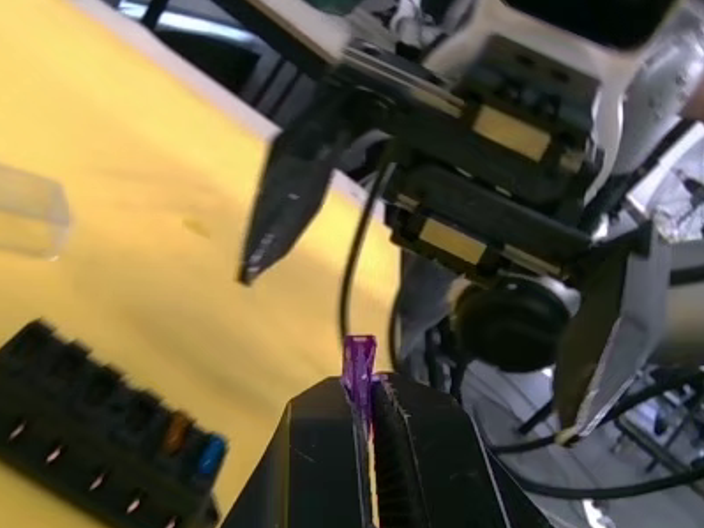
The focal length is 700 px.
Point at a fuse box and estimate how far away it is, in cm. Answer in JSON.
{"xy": [78, 435], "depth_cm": 23.1}
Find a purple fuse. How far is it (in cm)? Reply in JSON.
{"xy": [357, 357], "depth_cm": 10.1}
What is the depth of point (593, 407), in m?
0.155
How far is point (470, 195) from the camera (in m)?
0.196
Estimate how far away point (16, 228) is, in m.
0.331
